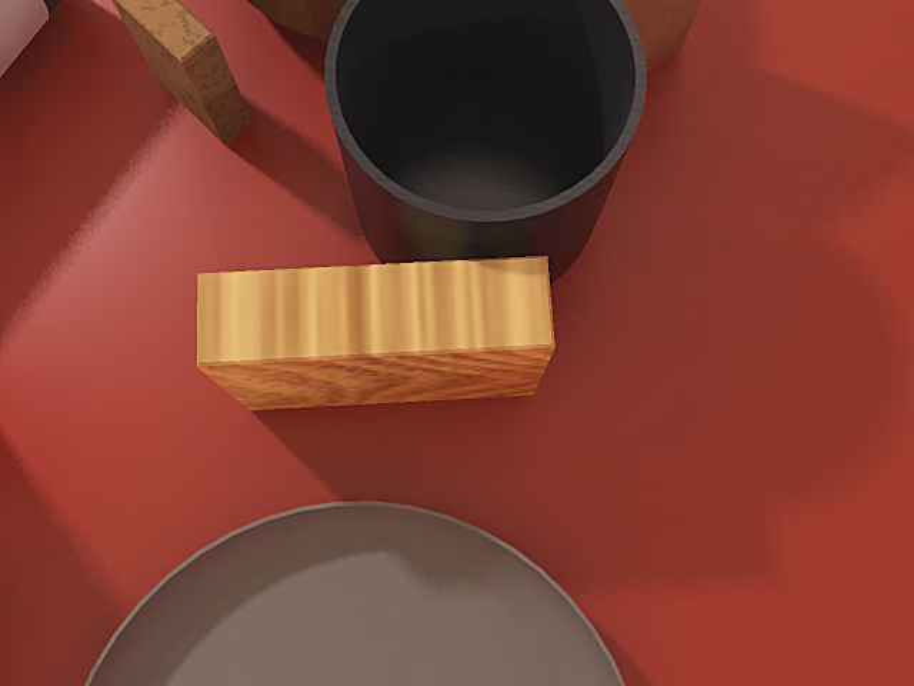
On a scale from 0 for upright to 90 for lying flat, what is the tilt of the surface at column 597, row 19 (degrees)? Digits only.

0

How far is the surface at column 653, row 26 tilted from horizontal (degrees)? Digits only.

90

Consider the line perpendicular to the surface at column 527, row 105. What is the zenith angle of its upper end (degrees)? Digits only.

0

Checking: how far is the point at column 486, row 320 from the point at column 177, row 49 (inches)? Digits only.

5

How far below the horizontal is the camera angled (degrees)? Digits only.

76

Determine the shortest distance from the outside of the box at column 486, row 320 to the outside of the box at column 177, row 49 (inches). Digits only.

3

